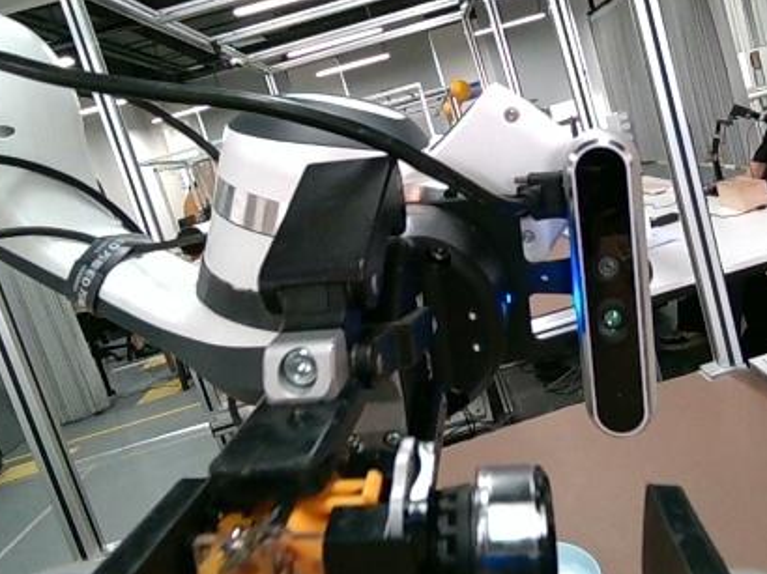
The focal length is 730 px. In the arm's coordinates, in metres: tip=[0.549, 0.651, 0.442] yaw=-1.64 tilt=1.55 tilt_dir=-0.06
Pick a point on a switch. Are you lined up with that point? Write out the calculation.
Switch: pixel (446, 558)
Where the gripper would land if it went straight down: (437, 498)
Error right in the picture ~ 0.001 m
Error up in the picture ~ -0.013 m
Picture right, in the arm's axes = (cos(yaw), sin(yaw)) = (cos(-1.64), sin(-1.64)) = (-0.069, -0.998)
Picture up, in the arm's axes = (-sin(yaw), cos(yaw)) = (0.998, -0.069)
Move = error right * picture right + error up * picture up = 0.001 * (-0.069, -0.998) + (-0.013) * (0.998, -0.069) = (-0.013, 0.000) m
Goal = tip + move = (0.549, 0.651) + (-0.013, 0.000) = (0.536, 0.651) m
Distance to move = sqrt((-0.013)**2 + 0.000**2) = 0.013 m
Lined up (within 0.02 m)? 0.013 < 0.02, so yes
